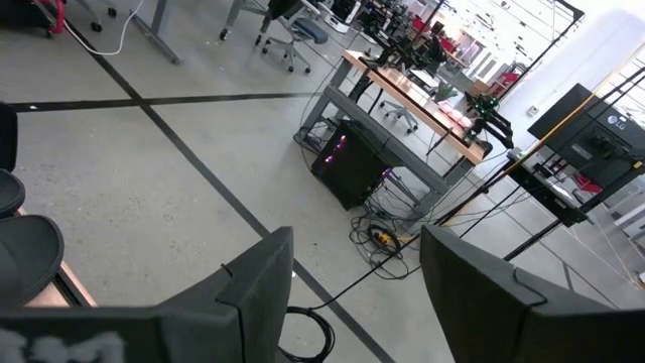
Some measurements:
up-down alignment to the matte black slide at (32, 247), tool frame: 12.1 centimetres down.
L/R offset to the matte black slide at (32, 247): 30.8 centimetres left.
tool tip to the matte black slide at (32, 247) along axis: 18.8 centimetres.
